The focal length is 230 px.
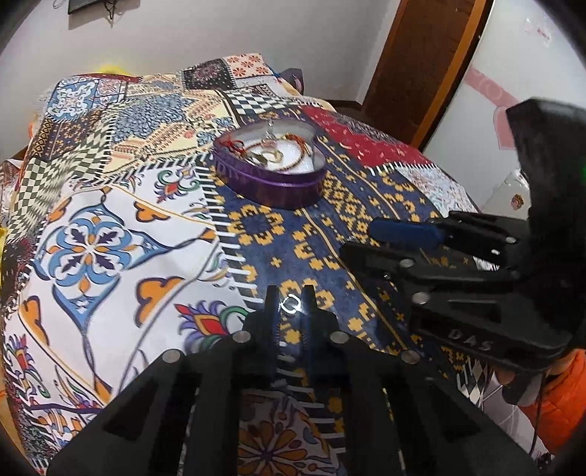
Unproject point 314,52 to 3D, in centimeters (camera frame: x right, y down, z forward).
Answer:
(15.8, -136.8, 128.9)

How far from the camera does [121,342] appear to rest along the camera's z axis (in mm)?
77

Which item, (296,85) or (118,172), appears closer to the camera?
(118,172)

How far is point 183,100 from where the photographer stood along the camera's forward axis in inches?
10.25

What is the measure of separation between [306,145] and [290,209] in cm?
6.7

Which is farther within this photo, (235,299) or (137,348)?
(235,299)

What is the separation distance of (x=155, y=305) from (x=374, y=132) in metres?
0.327

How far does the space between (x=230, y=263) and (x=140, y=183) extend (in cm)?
12.6

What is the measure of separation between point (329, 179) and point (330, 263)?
0.092 m

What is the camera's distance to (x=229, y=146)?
0.183 m

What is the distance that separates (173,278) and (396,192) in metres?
0.199

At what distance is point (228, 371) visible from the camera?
61 millimetres

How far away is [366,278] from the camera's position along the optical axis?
14.9 centimetres

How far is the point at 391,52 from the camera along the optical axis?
134.6 cm

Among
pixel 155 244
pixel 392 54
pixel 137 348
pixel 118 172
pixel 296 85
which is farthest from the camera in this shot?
pixel 392 54

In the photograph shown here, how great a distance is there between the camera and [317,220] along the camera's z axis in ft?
0.587

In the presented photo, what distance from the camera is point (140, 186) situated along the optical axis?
0.175 metres

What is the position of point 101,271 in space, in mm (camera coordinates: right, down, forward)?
(-114, 20, 100)

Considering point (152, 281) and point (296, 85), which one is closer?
point (152, 281)

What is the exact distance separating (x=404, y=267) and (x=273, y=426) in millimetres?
96

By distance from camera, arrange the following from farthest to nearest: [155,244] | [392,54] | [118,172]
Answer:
1. [392,54]
2. [118,172]
3. [155,244]

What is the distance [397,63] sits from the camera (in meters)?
1.352

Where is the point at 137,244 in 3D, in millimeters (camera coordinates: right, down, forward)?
(-106, 5, 130)
